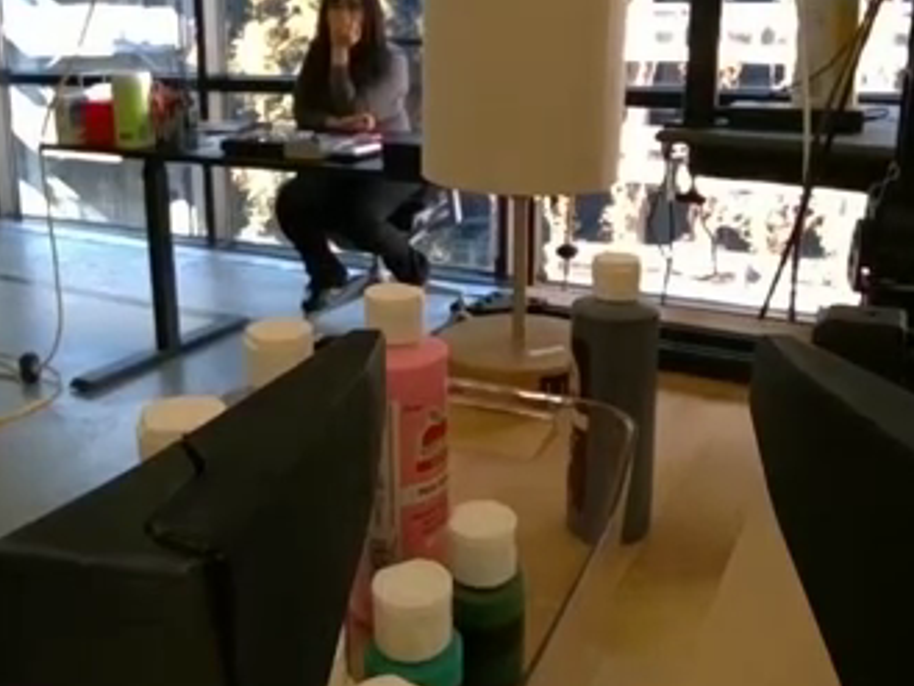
**Which side would I find the bottle at (615, 318) on relative to my fingers, left or right? Tell me briefly.**
Right, judging by the image.

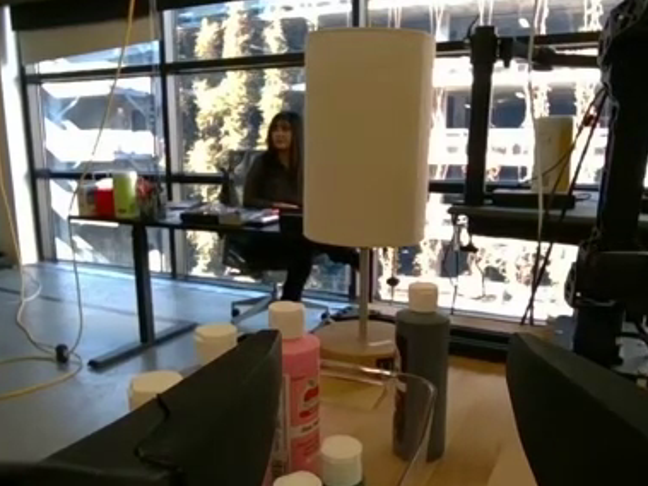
**Which side would I find the bottle at (423, 331) on relative to my fingers, left or right? Tell me briefly.**
Right, judging by the image.

